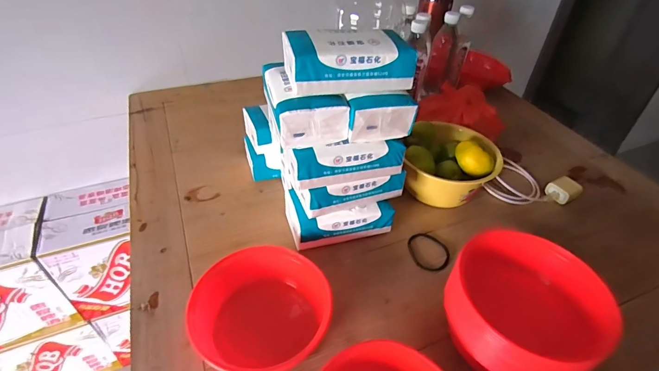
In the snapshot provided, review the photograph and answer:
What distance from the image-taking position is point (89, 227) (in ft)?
3.081

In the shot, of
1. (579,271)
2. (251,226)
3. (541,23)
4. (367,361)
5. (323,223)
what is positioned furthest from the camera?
(541,23)

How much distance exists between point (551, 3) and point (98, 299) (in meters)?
1.752

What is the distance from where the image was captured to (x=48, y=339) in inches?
41.57

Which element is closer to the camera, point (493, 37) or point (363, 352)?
point (363, 352)

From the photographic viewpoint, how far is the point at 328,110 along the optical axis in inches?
18.20

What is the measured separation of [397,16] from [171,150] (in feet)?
1.857

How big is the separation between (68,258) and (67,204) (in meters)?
0.158

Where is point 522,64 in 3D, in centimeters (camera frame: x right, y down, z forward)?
(77.2, -48.6, 148.3)

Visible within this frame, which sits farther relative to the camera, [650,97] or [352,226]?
[650,97]

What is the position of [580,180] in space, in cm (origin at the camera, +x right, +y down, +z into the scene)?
(51.3, -1.1, 75.5)

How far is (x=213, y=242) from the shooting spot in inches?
23.09

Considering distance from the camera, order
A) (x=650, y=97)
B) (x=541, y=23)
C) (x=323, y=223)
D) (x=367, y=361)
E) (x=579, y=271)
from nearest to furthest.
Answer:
(x=367, y=361) < (x=579, y=271) < (x=323, y=223) < (x=541, y=23) < (x=650, y=97)

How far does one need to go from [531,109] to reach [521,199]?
1.395 ft

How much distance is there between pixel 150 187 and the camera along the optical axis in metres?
0.678

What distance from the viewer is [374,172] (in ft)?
1.721

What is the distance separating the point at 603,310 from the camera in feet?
1.377

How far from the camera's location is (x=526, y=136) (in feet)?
2.784

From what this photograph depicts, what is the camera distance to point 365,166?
1.684ft

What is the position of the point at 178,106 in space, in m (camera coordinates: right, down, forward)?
(-0.369, -0.193, 0.902)

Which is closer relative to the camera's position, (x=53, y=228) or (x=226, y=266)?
(x=226, y=266)

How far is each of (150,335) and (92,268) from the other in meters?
0.627

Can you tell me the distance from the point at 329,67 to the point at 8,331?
1.147 m
